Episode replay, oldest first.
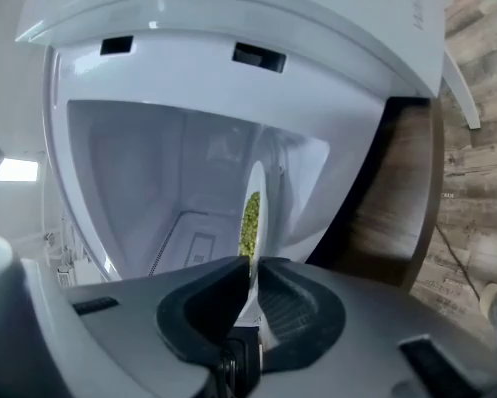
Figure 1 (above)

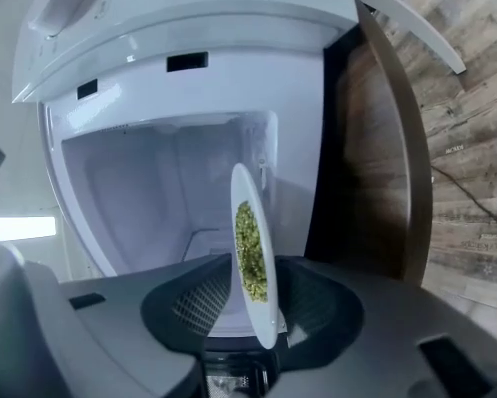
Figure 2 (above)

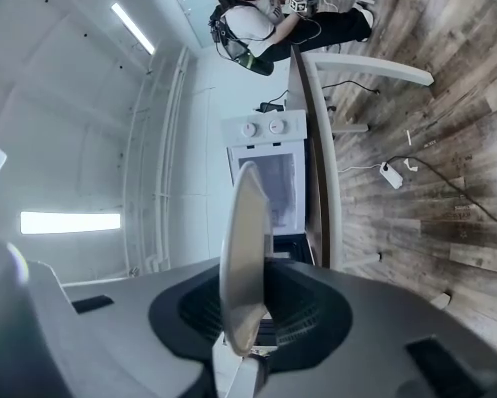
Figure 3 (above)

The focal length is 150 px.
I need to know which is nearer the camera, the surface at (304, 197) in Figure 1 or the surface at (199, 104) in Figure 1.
the surface at (199, 104) in Figure 1
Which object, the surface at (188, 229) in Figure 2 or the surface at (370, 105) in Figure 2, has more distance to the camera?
the surface at (188, 229) in Figure 2
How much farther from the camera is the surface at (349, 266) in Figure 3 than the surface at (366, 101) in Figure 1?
105.5 cm
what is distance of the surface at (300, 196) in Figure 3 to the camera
48.2 cm
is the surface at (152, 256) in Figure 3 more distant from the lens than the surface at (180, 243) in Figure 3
no
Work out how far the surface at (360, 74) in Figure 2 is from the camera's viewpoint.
5.8 cm
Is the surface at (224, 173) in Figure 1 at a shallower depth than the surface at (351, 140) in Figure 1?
no
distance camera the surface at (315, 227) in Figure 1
11.1 cm
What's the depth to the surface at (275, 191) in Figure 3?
75.9 cm
